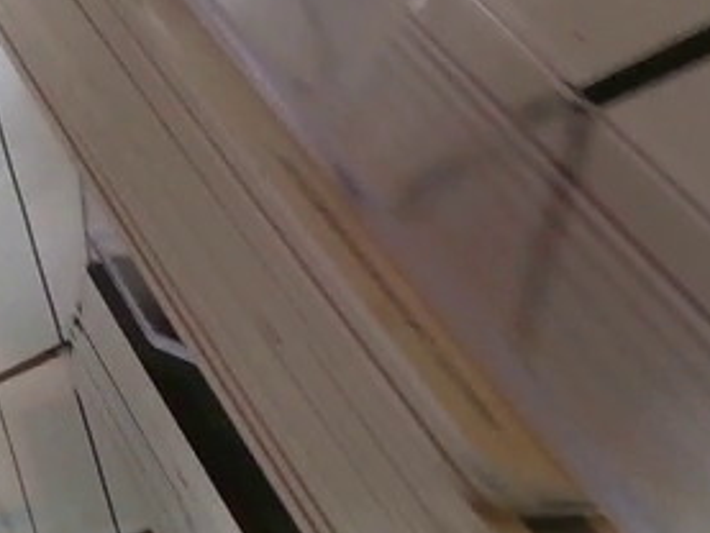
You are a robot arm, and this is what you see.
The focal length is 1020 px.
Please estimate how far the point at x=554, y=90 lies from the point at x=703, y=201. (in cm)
Just about 2.7 centimeters.

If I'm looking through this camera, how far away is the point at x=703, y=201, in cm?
The camera is 12.6 centimeters from the point at x=703, y=201.

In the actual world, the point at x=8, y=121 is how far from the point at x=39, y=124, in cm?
Just about 2.8 centimeters.

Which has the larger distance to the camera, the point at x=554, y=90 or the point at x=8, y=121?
I'd go with the point at x=8, y=121.

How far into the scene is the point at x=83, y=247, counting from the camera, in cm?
Roughly 30.4 centimeters.

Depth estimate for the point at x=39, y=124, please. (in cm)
The point at x=39, y=124 sits about 31.1 centimeters away.

